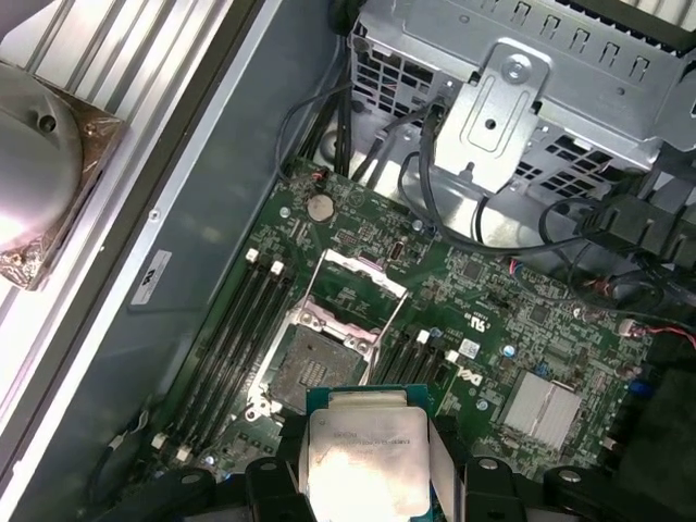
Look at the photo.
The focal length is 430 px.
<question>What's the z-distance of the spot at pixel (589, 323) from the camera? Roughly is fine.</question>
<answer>Looks like 13 inches.</answer>
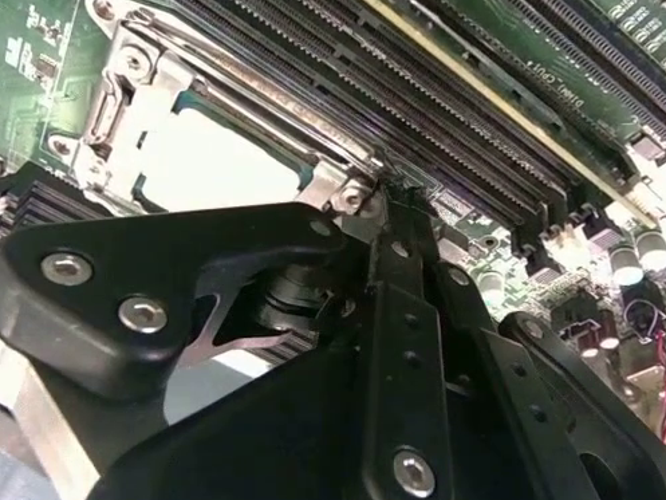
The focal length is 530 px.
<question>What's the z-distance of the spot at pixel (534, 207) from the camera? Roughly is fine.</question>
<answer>Looks like 6 inches.</answer>
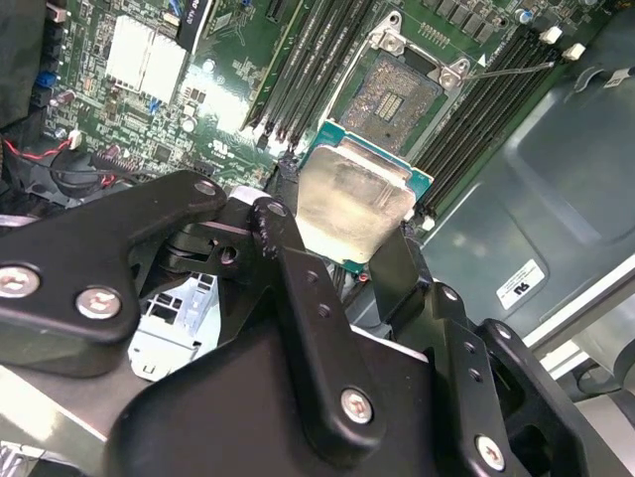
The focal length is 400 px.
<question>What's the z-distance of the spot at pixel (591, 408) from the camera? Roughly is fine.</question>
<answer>Looks like 12 inches.</answer>
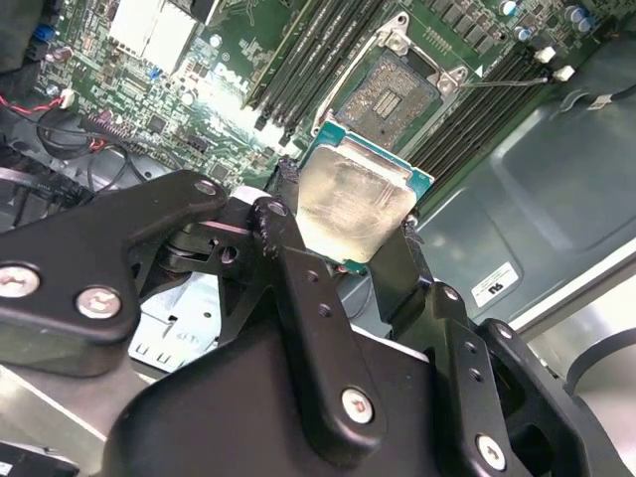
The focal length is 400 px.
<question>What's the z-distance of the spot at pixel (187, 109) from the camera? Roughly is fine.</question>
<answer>Looks like 11 inches.</answer>
